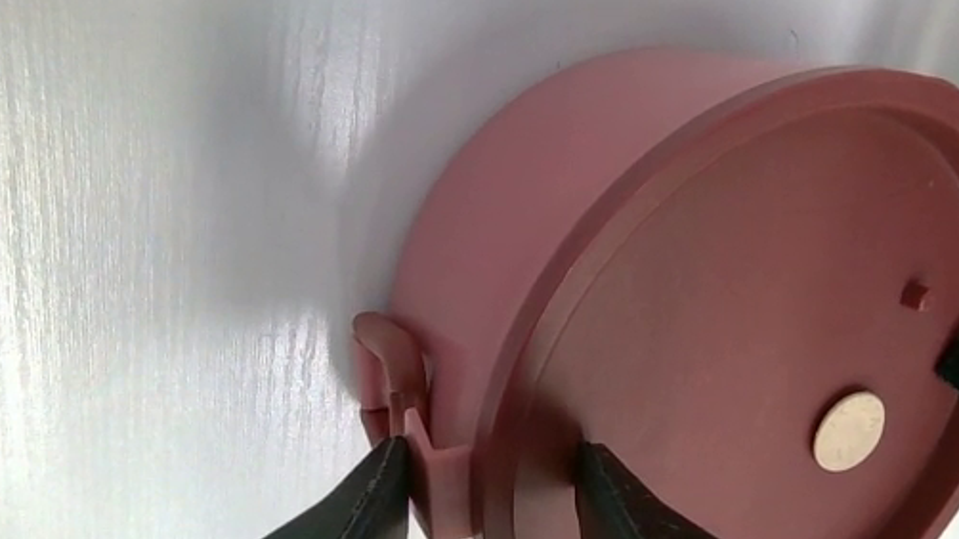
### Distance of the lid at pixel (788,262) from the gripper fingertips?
2.8 inches.

